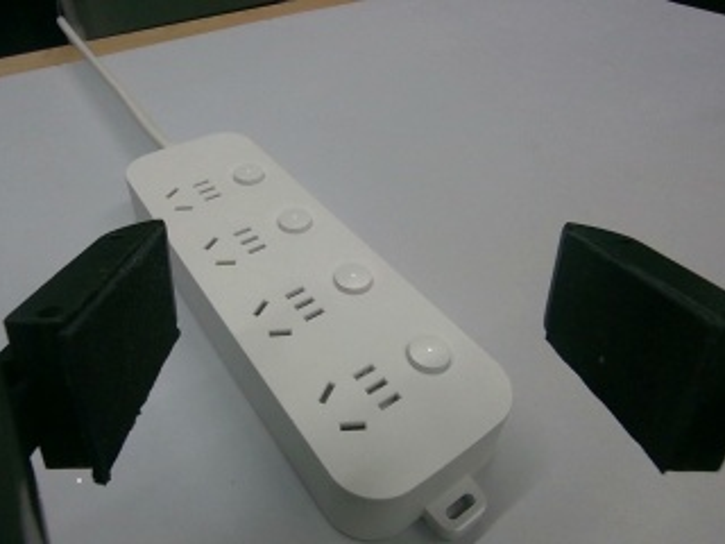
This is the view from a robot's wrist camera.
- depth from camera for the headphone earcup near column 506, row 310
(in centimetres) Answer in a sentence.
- The camera can't see the headphone earcup from here.
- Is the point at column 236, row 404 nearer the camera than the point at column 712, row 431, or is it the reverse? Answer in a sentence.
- Pretty sure it's the point at column 712, row 431.
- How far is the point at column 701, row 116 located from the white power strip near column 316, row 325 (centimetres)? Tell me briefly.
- Somewhere around 36.1 cm.
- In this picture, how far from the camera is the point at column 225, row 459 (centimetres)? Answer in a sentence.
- The camera is 16.8 cm from the point at column 225, row 459.
